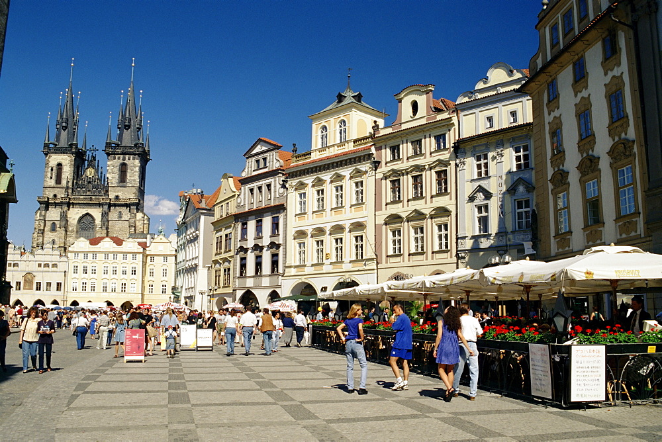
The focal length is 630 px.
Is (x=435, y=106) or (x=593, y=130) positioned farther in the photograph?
(x=435, y=106)

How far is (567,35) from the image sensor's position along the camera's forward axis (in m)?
24.4

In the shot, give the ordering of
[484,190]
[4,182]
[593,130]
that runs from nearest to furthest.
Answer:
1. [593,130]
2. [484,190]
3. [4,182]

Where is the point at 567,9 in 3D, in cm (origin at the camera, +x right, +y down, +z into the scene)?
(920, -825, 2450)

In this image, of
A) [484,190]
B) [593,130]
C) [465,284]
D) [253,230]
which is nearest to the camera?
[465,284]

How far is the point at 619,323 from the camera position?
1328 cm

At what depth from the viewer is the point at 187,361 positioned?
20.1 m

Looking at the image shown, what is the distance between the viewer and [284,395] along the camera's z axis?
11.8m

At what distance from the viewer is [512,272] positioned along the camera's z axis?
1507 centimetres

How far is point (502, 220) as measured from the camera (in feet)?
110

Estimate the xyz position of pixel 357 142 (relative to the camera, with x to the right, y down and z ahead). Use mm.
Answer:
(1844, -5396, 43219)

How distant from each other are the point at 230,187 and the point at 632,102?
4388 centimetres

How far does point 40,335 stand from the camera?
16.5 meters

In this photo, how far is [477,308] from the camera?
34938mm

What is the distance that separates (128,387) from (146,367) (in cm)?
542

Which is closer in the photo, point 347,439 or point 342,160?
point 347,439

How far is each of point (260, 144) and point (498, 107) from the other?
2438 cm

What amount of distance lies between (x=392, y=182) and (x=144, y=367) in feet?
82.1

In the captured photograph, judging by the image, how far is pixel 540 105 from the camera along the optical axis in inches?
1061

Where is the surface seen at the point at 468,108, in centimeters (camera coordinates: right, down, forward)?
(788, -643, 3603)

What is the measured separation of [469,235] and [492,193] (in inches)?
106

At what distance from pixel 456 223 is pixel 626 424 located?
27398 millimetres

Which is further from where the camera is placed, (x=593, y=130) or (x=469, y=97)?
(x=469, y=97)
